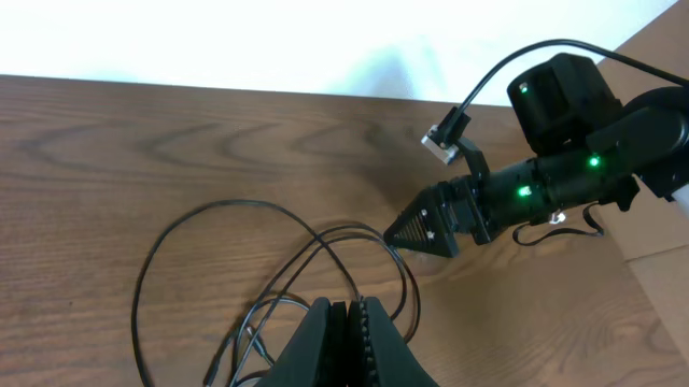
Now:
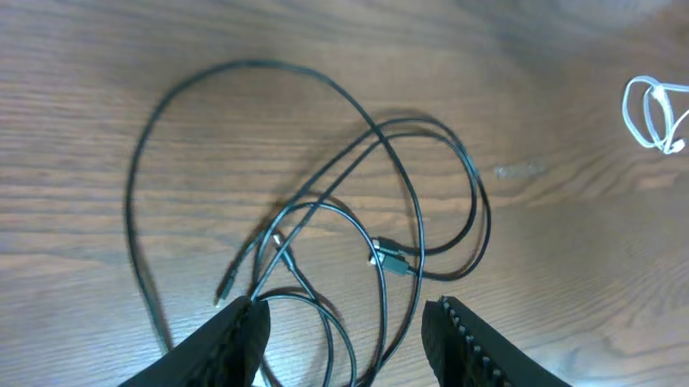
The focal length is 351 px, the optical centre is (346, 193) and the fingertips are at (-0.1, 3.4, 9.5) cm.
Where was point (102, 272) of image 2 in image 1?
[112, 376]
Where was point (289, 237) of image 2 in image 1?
[257, 328]
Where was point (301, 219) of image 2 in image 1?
[266, 313]
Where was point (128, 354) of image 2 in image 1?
out of view
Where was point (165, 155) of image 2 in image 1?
[161, 277]
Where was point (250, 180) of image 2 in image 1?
[226, 288]
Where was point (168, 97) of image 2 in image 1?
[163, 235]
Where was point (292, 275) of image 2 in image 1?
[263, 360]
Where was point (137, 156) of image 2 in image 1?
[140, 281]
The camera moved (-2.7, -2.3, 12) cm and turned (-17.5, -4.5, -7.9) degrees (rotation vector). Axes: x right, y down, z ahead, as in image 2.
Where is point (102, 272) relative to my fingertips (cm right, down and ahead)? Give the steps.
Same point in image 1: (112, 376)
Lens distortion: small
Without the rotation = (112, 376) rotated by (17.5, 4.5, 7.9) degrees = (155, 224)
Parallax in x = 155 − 102 = 53 px
Pixels from centre = 155 − 346 = -191 px
Depth = (focal length × move right − pixels from centre × move ahead) / parallax = (351 × (-2.7) − (-191) × 12) / 53 = (-947.7 − (-2292)) / 53 = 1344.3 / 53 = 25.4 cm
Right of the camera ≈ -17.9 cm
Down from the camera ≈ 5.8 cm
From the fingertips = (right, down, depth) − fingertips = (-17.9, 5.8, 25.4) − (-0.1, 3.4, 9.5) = (-17.8, 2.4, 15.9) cm
Between the fingers? no
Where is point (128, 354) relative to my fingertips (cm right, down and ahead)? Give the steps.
Same point in image 1: out of view, so can't triangulate
Depth ≈ 25.4 cm
Right of the camera ≈ -16.0 cm
Down from the camera ≈ 11.8 cm
From the fingertips = (right, down, depth) − fingertips = (-16.0, 11.8, 25.4) − (-0.1, 3.4, 9.5) = (-15.9, 8.4, 15.9) cm
Between the fingers? no
